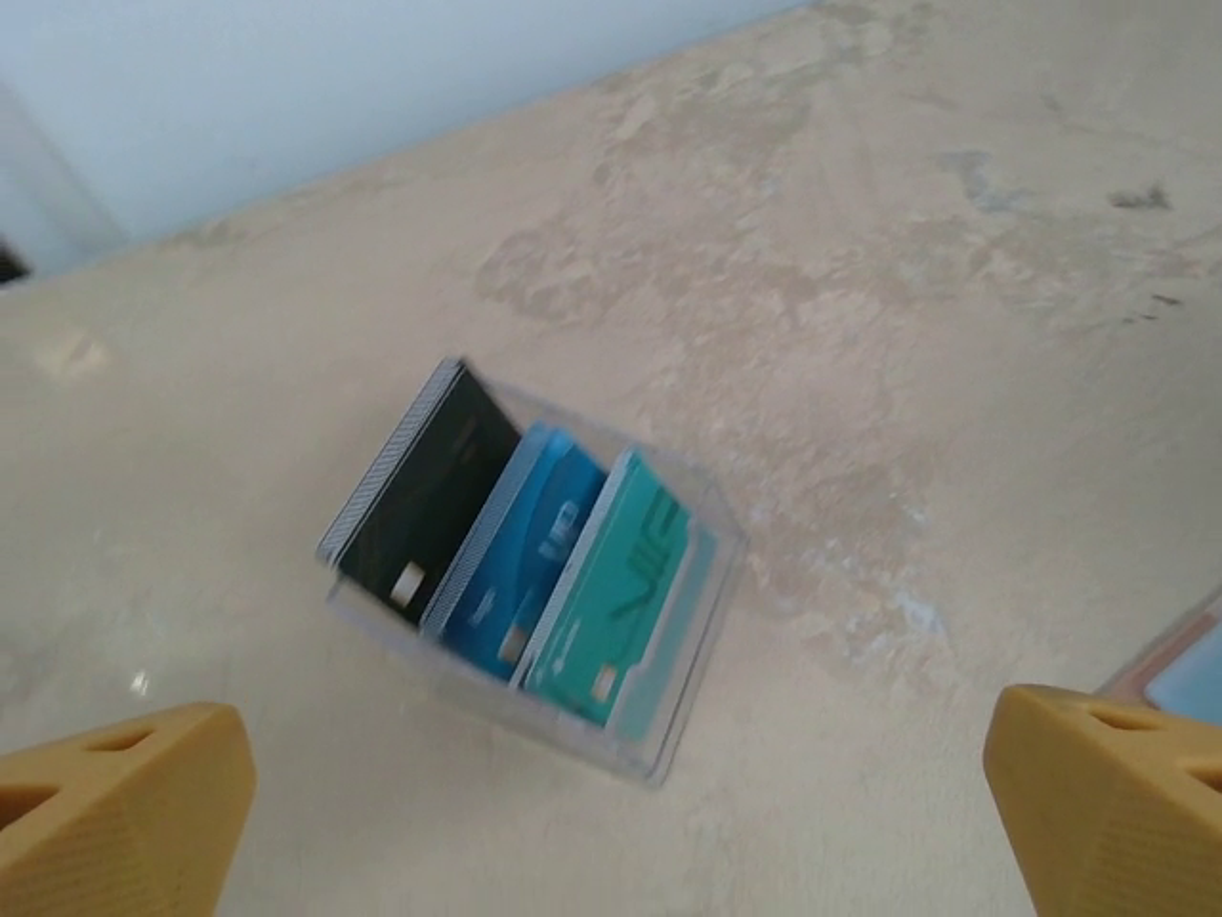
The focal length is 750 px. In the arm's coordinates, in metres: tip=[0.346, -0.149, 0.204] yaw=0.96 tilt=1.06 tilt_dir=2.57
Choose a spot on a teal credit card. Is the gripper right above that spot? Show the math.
Teal credit card: at (600, 658)
Where the gripper would land: (646, 875)
Gap right in the image ≈ -0.013 m
Gap up in the image ≈ 0.062 m
Image right, in the arm's axes = (cos(yaw), sin(yaw)) = (cos(0.96), sin(0.96)) = (0.574, 0.819)
Image up, in the arm's axes = (-sin(yaw), cos(yaw)) = (-0.819, 0.574)
Move = gap right · image right + gap up · image up = -0.013 · (0.574, 0.819) + 0.062 · (-0.819, 0.574) = (-0.058, 0.025) m
Target = tip + move = (0.346, -0.149) + (-0.058, 0.025) = (0.288, -0.124) m
Distance to move = √((-0.058)² + 0.025²) = 0.063 m
Lined up (within 0.02 m)? 0.063 ≥ 0.02, so no
